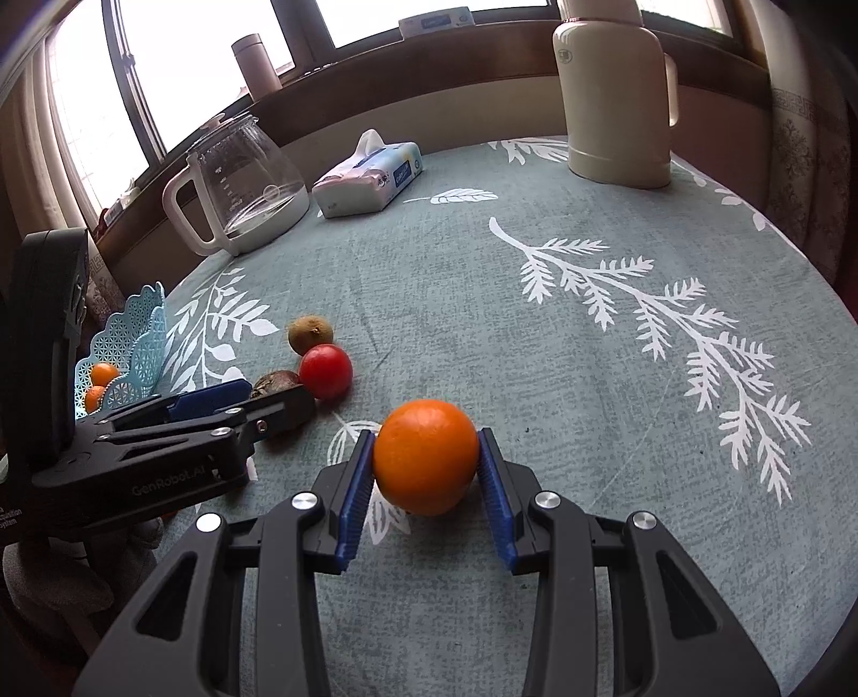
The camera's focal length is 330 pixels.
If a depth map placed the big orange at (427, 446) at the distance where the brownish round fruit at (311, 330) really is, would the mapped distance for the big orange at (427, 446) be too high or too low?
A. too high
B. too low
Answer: A
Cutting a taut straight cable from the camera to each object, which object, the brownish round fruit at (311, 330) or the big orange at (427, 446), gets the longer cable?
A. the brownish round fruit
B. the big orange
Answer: A
